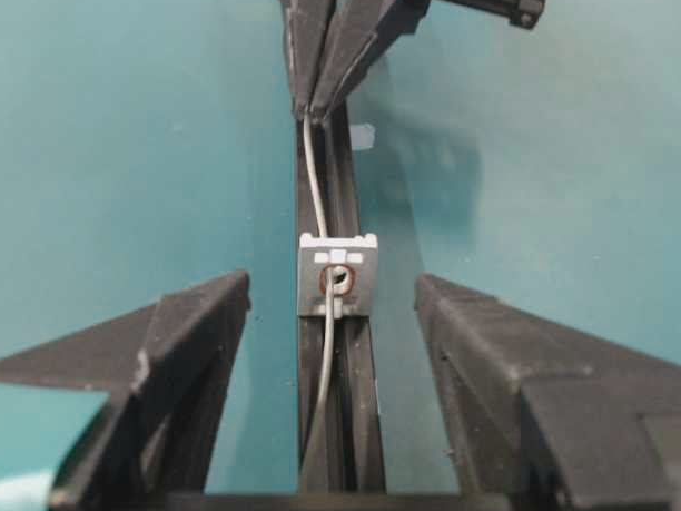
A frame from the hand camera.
1. By what amount is the spot at column 552, row 118 deeper than the spot at column 262, row 313?
Approximately 3.7 inches
2. Let me know the depth of the spot at column 287, row 444.
Approximately 8.2 inches
3. between the spot at column 289, row 262 and the spot at column 28, row 410 which is further from camera
The spot at column 289, row 262
4. The spot at column 313, row 423 and the spot at column 71, row 76: which is further from the camera?
The spot at column 71, row 76
5. Please estimate how far the spot at column 262, row 313 lies from the spot at column 28, row 410.
Approximately 6.7 inches
6. What is the direct line distance between the spot at column 289, row 262 and the spot at column 287, row 444?
Approximately 2.9 inches
